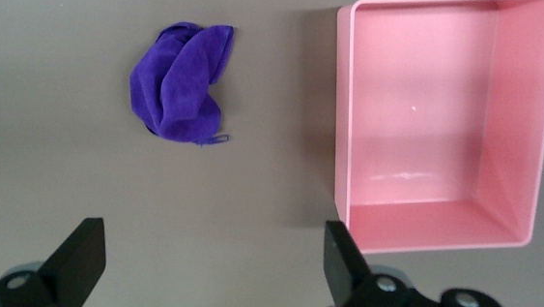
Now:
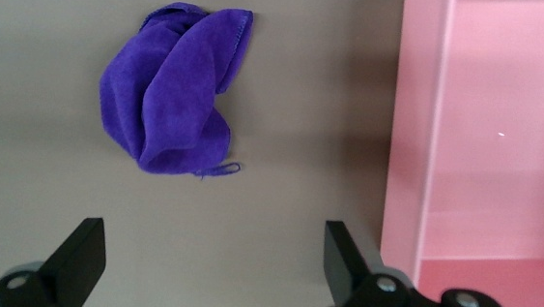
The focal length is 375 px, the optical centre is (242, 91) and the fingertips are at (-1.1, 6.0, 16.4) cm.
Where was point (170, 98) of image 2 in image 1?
[178, 85]
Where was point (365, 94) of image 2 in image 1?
[315, 84]
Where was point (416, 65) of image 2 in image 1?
[343, 62]
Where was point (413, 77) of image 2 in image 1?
[342, 71]
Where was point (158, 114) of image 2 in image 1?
[171, 95]
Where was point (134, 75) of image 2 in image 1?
[155, 70]
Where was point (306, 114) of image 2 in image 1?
[274, 98]
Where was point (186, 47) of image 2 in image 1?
[188, 52]
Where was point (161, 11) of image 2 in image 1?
[171, 28]
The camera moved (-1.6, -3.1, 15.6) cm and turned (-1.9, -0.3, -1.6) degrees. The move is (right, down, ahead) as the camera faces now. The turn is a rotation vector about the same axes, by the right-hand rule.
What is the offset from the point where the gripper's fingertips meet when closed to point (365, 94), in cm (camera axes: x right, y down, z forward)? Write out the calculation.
Match in image 1: (315, 84)
Lens distortion: small
With the camera's turn undone = (315, 84) rotated by (1.9, 0.3, 1.6) degrees = (317, 74)
Shift in x = 317 - 365 = -48 px
Pixels from centre = 317 - 242 = 75 px
Depth = (focal length · move right - pixels from centre · move ahead) / shift = (375 · (-1.6) - 75 · 15.6) / (-48) = (-600 - 1170) / (-48) = -1770 / (-48) = 36.9 cm
Right of the camera = (x - centre x) · depth / focal length = (365 - 242) · 36.9 / 375 = 12.1 cm
Down from the camera = (y - centre y) · depth / focal length = (94 - 91) · 36.9 / 375 = 0.3 cm
Offset = (right, down, depth) - fingertips = (12.1, 0.3, 36.9) - (-1.1, 6.0, 16.4) = (13.2, -5.7, 20.5) cm
Would closing now pinch that exact spot? no
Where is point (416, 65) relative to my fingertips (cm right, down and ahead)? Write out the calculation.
Match in image 1: (343, 62)
Lens distortion: small
With the camera's turn undone = (343, 62) rotated by (1.9, 0.3, 1.6) degrees = (346, 52)
Shift in x = 346 - 416 = -70 px
Pixels from centre = 346 - 242 = 104 px
Depth = (focal length · move right - pixels from centre · move ahead) / shift = (375 · (-1.6) - 104 · 15.6) / (-70) = (-600 - 1622.4) / (-70) = -2222.4 / (-70) = 31.7 cm
Right of the camera = (x - centre x) · depth / focal length = (416 - 242) · 31.7 / 375 = 14.7 cm
Down from the camera = (y - centre y) · depth / focal length = (65 - 91) · 31.7 / 375 = -2.2 cm
Offset = (right, down, depth) - fingertips = (14.7, -2.2, 31.7) - (-1.1, 6.0, 16.4) = (15.8, -8.2, 15.3) cm
Would closing now pinch that exact spot? no
